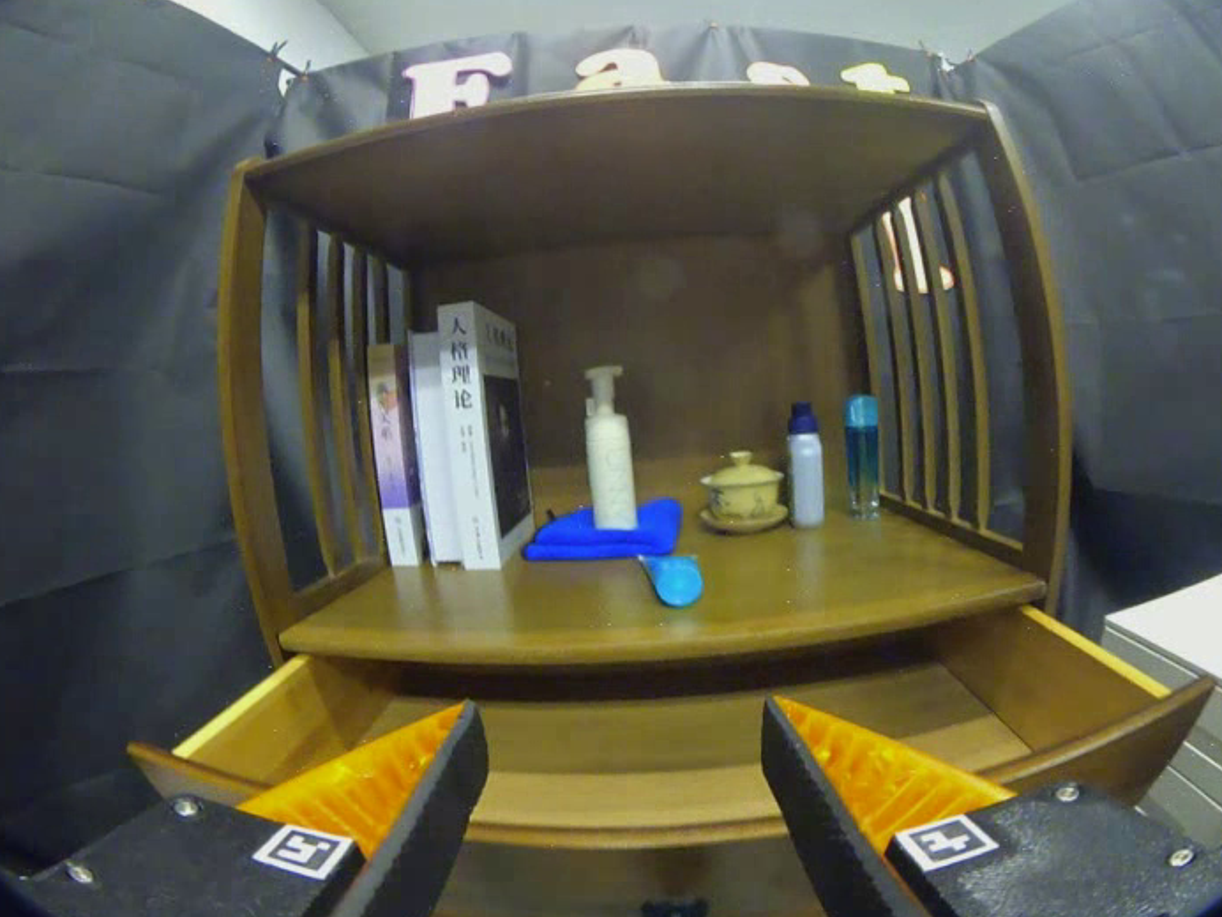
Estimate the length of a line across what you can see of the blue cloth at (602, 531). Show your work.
Actual size ≈ 13.6 cm
Edges: (532, 539), (680, 524)
Size in pixels = √((680 − 532)² + (539 − 524)²) = 149 px
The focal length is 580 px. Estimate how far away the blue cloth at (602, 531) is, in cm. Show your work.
Distance from the camera = focal length × actual size ÷ size in pixels = 580 × 13.6 ÷ 149 = 52.9 cm
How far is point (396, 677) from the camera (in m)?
0.45
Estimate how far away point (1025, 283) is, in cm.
28.6
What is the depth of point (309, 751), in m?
0.30
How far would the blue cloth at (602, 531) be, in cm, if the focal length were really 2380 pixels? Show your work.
Distance from the camera = focal length × actual size ÷ size in pixels = 2380 × 13.6 ÷ 149 = 217.2 cm
